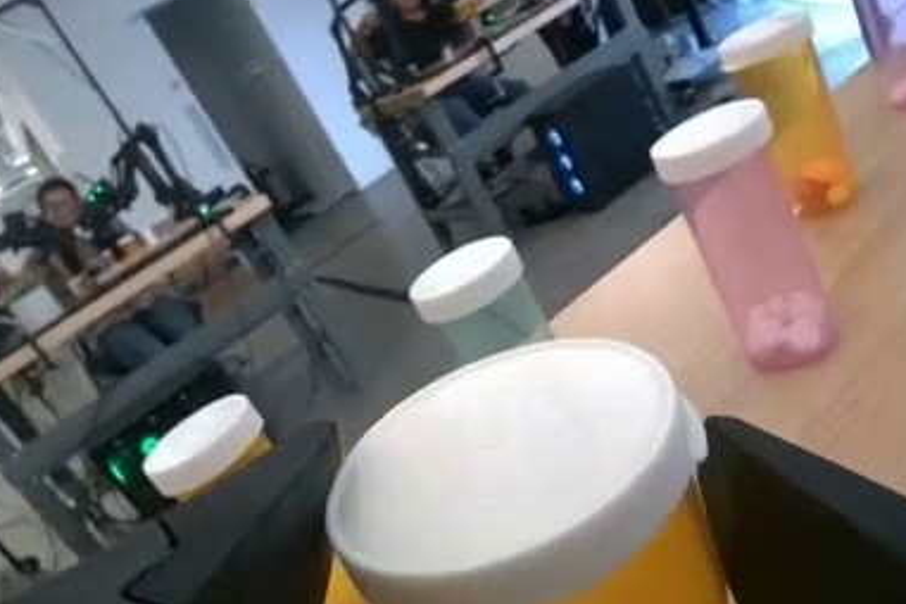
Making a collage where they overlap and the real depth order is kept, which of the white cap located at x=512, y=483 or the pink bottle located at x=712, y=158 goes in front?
the white cap
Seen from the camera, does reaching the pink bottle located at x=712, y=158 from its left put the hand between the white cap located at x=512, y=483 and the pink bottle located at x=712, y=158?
yes
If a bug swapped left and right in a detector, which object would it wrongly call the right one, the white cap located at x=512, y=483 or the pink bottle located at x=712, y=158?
the white cap
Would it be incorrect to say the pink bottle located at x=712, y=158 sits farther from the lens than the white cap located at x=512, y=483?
no
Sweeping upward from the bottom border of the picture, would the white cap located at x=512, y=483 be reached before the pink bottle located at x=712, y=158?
yes
